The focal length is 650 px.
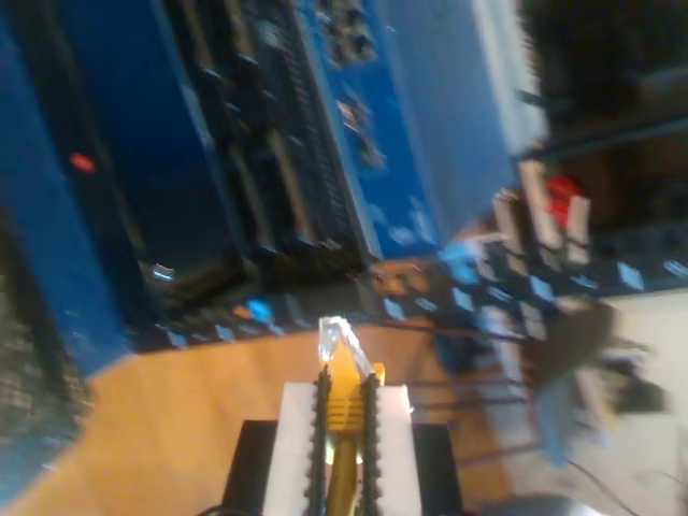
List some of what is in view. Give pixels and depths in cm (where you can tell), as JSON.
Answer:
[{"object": "blue rack gear", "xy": [431, 129], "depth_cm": 39.1}, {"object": "yellow cable", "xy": [345, 404]}, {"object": "clear plug", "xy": [335, 335]}]

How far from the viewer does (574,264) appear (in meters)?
0.347

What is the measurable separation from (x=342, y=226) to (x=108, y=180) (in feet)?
0.604

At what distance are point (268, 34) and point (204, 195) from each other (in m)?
0.125

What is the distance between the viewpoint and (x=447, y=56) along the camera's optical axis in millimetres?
443

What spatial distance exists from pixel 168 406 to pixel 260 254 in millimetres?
1163

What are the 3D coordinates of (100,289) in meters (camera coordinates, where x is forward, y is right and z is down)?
(0.486, -0.186, 0.025)

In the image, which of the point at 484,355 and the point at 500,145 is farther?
the point at 484,355

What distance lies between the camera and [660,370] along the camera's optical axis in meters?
2.800

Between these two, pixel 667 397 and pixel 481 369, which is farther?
pixel 667 397

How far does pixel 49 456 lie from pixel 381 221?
237 millimetres

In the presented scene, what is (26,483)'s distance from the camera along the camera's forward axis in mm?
371

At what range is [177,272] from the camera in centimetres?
47.9

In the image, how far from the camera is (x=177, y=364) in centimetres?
151.2

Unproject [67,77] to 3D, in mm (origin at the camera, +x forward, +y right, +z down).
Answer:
(451, -195, -122)

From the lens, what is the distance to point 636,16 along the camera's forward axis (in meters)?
2.431

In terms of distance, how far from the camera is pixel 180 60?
15.66 inches

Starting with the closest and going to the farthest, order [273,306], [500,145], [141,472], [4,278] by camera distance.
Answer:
[4,278] → [273,306] → [500,145] → [141,472]
